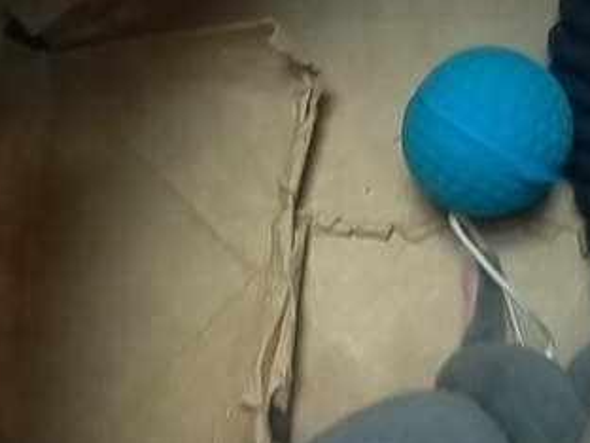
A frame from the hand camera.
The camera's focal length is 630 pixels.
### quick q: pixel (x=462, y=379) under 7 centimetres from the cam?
no

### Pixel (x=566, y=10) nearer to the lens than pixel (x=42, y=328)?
yes

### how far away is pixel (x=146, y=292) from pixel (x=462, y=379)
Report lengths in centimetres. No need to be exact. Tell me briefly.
A straight line from pixel (x=462, y=379) to pixel (x=146, y=292) would be 10 centimetres long.

